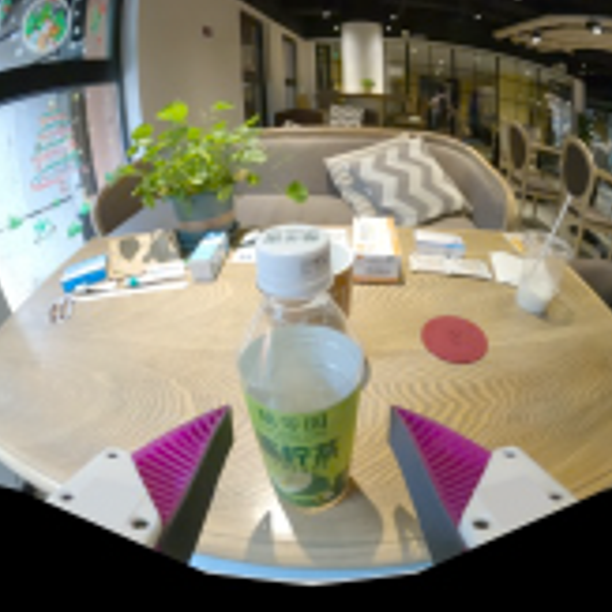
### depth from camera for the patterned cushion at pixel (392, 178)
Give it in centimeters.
122.1 cm

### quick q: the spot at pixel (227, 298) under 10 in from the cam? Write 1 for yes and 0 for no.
0

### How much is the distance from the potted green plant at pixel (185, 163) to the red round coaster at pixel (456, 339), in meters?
0.527 m

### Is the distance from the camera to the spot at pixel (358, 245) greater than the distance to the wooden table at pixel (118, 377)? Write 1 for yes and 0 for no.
1

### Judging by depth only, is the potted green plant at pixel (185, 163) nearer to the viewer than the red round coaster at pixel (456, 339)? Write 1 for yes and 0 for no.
0

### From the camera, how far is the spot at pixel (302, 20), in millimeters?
3917 mm

